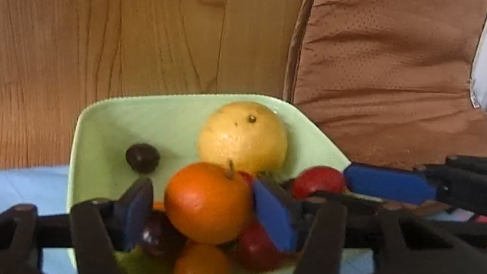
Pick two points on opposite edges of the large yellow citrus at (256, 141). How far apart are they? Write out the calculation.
Actual span: about 6.2 cm
Endpoints: (204, 123), (287, 152)
Span in the image = sqrt((287 - 204)^2 + (152 - 123)^2) = 88 px
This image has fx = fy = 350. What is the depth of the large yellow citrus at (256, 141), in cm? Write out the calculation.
Depth = focal length * actual span / span in the image = 350 * 6.2 / 88 = 24.7 cm
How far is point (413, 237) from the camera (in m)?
0.078
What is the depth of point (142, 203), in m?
0.120
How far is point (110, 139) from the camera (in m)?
0.256
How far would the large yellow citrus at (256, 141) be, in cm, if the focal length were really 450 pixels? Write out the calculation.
Depth = focal length * actual span / span in the image = 450 * 6.2 / 88 = 31.7 cm
